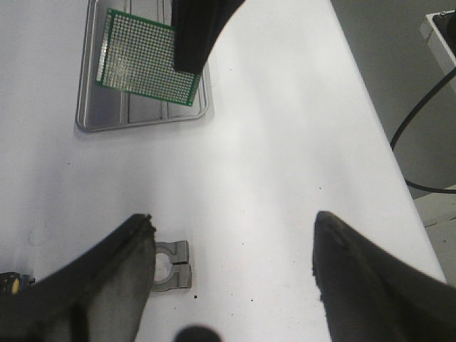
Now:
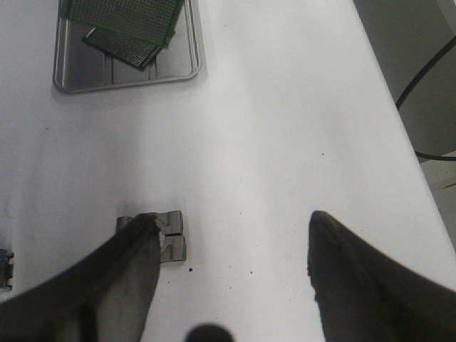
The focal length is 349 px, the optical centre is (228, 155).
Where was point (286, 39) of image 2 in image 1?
[286, 82]
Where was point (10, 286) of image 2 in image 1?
hidden
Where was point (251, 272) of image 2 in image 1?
[252, 300]
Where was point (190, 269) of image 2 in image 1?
[195, 296]
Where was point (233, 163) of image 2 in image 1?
[236, 196]
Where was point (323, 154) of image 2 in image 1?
[320, 188]
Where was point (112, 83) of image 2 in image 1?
[128, 122]
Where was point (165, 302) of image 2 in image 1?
[171, 327]
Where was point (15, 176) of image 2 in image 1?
[38, 207]
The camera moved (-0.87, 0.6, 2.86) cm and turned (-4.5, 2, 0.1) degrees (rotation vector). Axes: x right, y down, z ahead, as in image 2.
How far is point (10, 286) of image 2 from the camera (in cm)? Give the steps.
Match in image 1: hidden, so can't triangulate
Depth ~ 27.6 cm
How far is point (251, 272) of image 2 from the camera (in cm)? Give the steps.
Match in image 1: (252, 300)
Lens distortion: small
Corrected for the turn = (252, 300) rotated by (4.5, -2, -0.1) degrees = (239, 269)
Shift in x = 239 - 251 = -12 px
Pixels from centre = 239 - 228 = 11 px
Depth = (focal length * move right - pixels from centre * move ahead) / shift = (349 * (-0.87) - 11 * 2.86) / (-12) = (-303.63 - 31.46) / (-12) = -335.09 / (-12) = 27.9 cm
